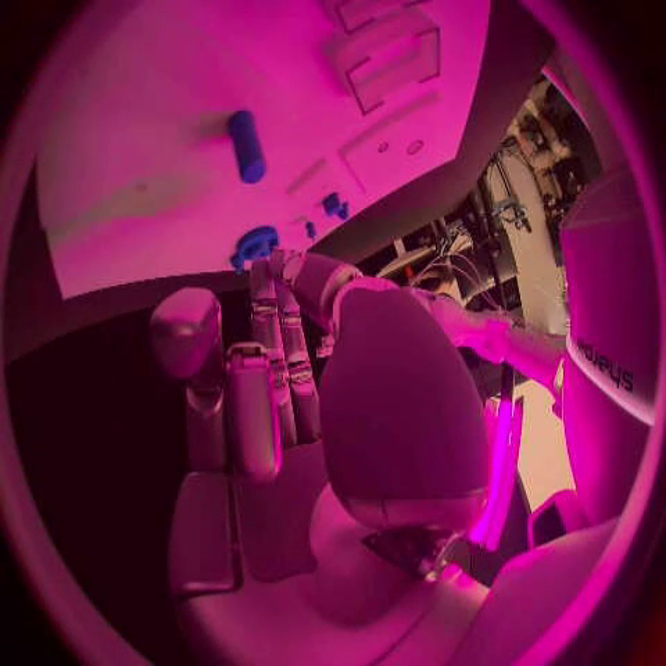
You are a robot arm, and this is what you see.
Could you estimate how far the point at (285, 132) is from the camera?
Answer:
By my estimate, the point at (285, 132) is 11.3 centimetres from the camera.
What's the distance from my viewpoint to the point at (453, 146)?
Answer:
The camera's distance to the point at (453, 146) comes out to 18.7 centimetres.
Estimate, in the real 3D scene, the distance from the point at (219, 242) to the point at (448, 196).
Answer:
Measured in 3D, the distance from the point at (219, 242) to the point at (448, 196) is 54.2 centimetres.
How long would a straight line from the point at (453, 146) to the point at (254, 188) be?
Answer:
A string stretched from the point at (453, 146) to the point at (254, 188) would measure 27.9 centimetres.
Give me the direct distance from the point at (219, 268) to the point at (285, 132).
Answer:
The Euclidean distance from the point at (219, 268) to the point at (285, 132) measures 20.3 centimetres.
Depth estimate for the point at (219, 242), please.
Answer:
From the viewpoint of this photo, the point at (219, 242) is 20.1 centimetres away.
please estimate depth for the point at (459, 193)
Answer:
From the viewpoint of this photo, the point at (459, 193) is 39.4 centimetres away.
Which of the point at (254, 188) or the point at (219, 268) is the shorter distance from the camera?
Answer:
Comparing how far the point at (254, 188) and the point at (219, 268) are from the camera, the nearer is the point at (254, 188).
